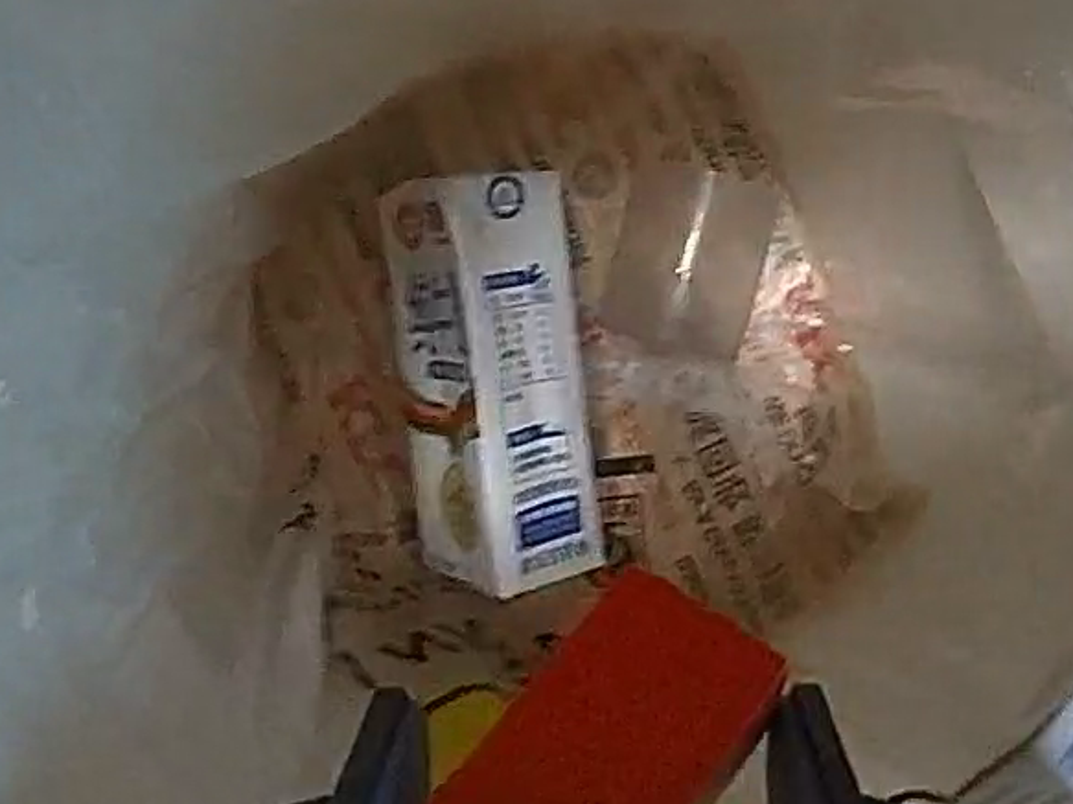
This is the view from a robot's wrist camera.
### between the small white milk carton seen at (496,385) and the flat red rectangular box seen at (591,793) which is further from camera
The small white milk carton.

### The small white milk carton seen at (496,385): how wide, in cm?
5.0 centimetres.

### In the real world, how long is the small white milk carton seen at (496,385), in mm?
120 millimetres.

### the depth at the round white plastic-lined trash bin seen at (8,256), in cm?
9.6 centimetres.

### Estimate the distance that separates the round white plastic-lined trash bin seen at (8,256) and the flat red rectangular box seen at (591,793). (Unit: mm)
75 millimetres.

